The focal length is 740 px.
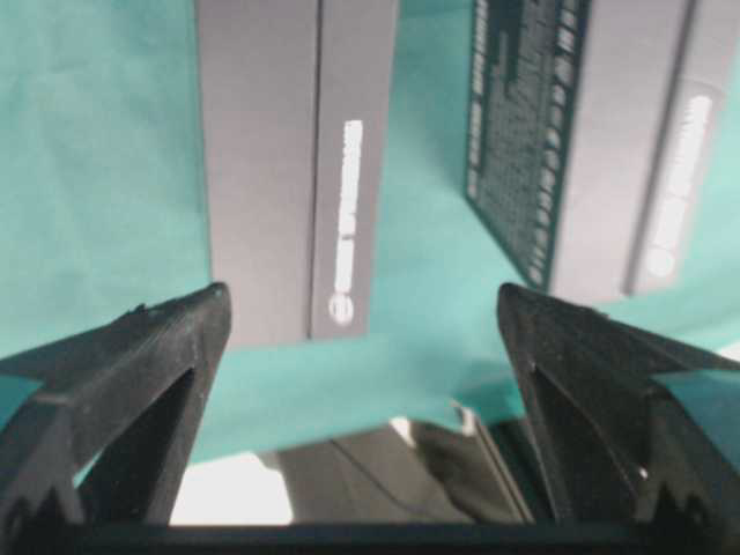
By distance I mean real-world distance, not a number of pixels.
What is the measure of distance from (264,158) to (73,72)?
0.107m

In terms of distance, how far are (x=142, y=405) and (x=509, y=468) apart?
0.301m

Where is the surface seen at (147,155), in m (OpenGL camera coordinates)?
(-0.085, 0.047, -0.298)

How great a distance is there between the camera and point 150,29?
0.882ft

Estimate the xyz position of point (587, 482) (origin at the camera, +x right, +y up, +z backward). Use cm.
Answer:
(4.0, -3.6, -12.7)

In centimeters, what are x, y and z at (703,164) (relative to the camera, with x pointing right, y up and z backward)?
(12.4, 3.9, -26.3)

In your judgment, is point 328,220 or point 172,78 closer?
point 328,220

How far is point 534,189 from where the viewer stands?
27.4cm

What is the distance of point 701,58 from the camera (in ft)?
0.777

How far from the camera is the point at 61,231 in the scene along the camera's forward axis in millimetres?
308

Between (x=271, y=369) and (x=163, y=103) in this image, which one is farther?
(x=271, y=369)

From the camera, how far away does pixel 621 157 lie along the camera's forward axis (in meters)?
0.252

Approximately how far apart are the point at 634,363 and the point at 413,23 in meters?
0.218

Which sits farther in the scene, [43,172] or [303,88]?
[43,172]

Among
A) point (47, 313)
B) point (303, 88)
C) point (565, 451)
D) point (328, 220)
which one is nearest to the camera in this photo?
point (565, 451)

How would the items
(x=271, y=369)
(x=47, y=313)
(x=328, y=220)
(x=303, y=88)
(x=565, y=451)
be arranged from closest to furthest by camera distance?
(x=565, y=451) → (x=303, y=88) → (x=328, y=220) → (x=47, y=313) → (x=271, y=369)

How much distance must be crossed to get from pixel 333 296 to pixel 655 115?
0.405ft

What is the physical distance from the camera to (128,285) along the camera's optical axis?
1.092 ft

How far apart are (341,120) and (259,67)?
0.028 meters

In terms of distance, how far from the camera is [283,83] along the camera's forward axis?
19.9 cm

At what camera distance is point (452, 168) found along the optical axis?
0.341m

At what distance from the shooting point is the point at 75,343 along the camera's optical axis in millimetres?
118

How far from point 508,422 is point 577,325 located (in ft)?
0.959
